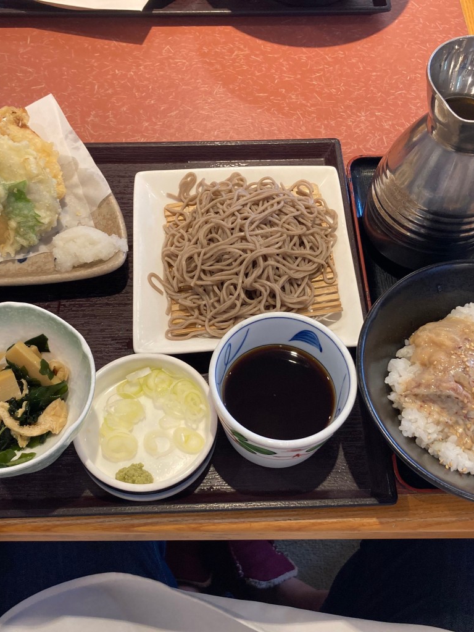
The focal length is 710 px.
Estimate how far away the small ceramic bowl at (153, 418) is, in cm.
43.0
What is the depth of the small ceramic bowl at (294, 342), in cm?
42.6
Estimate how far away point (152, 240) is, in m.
0.504
